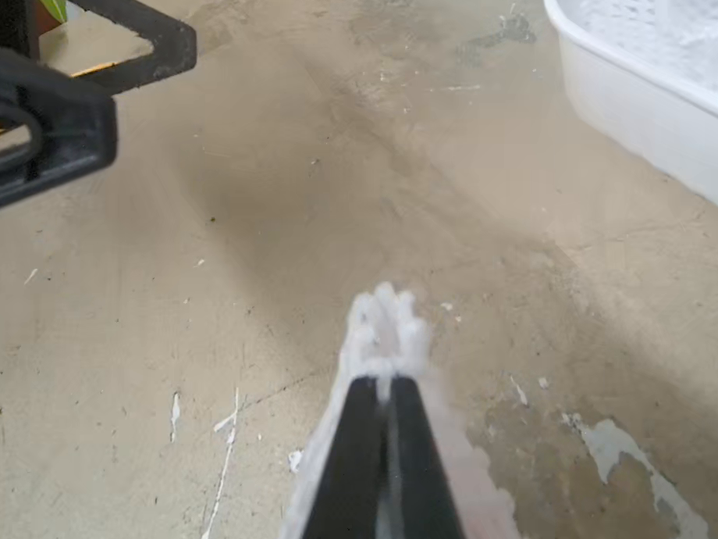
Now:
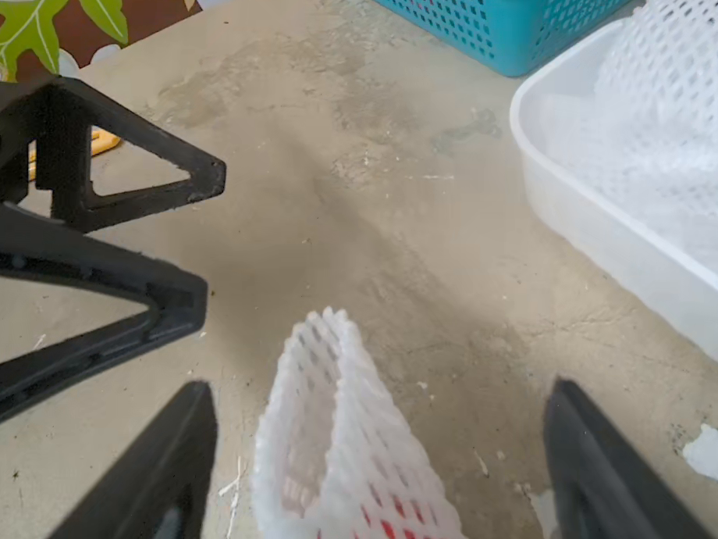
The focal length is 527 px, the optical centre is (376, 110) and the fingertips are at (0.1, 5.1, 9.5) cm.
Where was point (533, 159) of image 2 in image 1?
[574, 39]
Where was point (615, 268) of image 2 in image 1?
[679, 164]
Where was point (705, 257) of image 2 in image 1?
out of view
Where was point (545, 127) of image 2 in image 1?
[588, 8]
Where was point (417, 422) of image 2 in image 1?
[441, 346]
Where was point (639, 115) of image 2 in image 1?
out of view
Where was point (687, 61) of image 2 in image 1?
out of view
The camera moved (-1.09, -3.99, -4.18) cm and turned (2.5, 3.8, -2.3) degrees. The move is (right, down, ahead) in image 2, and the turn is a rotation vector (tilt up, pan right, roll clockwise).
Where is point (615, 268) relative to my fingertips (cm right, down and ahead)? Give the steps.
In image 1: (679, 164)
Lens distortion: small, but non-square pixels can throw off triangulation
Depth ≈ 27.3 cm
Right of the camera ≈ 12.4 cm
Down from the camera ≈ 7.6 cm
From the fingertips = (right, down, depth) - fingertips = (12.4, 7.6, 27.3) - (0.1, 5.1, 9.5) = (12.3, 2.5, 17.8) cm
Would the fingertips close on that exact spot? no
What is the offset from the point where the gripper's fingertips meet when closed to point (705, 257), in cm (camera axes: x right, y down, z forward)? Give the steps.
In image 1: out of view, so can't triangulate
Depth ≈ 22.0 cm
Right of the camera ≈ 13.8 cm
Down from the camera ≈ 5.7 cm
From the fingertips = (right, down, depth) - fingertips = (13.8, 5.7, 22.0) - (0.1, 5.1, 9.5) = (13.7, 0.6, 12.5) cm
Would the fingertips close on that exact spot? no
